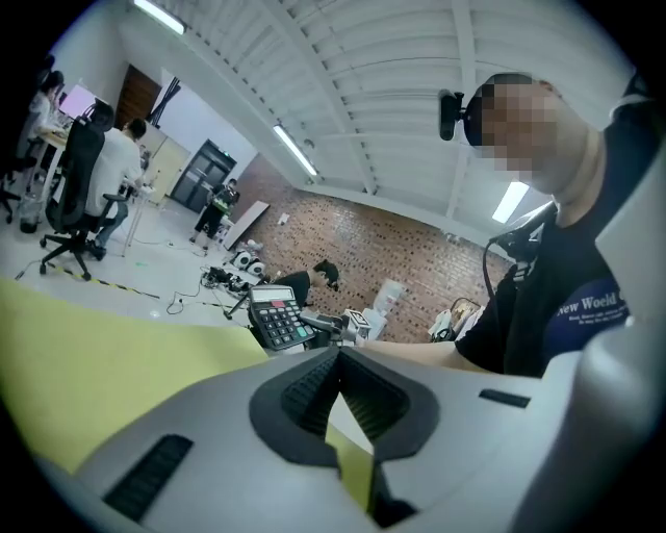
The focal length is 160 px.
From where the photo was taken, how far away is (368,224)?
9.241 feet

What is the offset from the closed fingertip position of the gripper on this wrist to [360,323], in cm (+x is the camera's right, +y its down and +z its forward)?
(5.5, 9.2, 28.5)

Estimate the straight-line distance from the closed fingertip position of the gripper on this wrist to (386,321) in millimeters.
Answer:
2325

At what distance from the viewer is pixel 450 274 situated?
199.9 centimetres

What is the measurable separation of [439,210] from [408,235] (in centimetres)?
71.6

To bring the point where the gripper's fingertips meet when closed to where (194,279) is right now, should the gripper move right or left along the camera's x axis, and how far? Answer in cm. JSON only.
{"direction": "left", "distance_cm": 186.7}

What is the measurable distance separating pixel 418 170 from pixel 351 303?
2.352 m

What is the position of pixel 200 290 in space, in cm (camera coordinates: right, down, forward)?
(-164.2, 28.4, 154.1)

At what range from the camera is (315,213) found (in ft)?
11.449

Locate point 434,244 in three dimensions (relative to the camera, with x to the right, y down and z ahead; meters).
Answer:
(1.529, -0.366, 2.213)

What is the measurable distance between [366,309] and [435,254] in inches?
52.99

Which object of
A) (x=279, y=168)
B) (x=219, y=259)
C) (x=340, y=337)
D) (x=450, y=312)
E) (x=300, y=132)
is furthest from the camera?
(x=279, y=168)

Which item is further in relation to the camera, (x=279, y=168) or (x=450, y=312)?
(x=279, y=168)

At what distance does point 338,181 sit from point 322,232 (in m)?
1.406

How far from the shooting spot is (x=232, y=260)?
315.2 cm

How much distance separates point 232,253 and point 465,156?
5109 millimetres

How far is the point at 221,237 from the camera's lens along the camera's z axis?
12.347 ft

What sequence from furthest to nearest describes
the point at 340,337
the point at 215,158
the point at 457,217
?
the point at 215,158, the point at 457,217, the point at 340,337

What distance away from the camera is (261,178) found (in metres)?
5.453

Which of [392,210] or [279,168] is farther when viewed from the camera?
[279,168]

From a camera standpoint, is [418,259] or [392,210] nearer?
[418,259]

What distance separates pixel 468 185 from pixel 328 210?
2.634m

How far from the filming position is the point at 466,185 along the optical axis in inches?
65.30

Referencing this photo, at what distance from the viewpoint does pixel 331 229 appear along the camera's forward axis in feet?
10.361

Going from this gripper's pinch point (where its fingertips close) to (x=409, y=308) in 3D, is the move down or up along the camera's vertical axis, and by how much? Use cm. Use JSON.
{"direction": "down", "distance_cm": 54.5}

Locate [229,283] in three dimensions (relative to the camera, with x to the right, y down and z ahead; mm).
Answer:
(-1608, 244, 2095)

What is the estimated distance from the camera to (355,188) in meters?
3.186
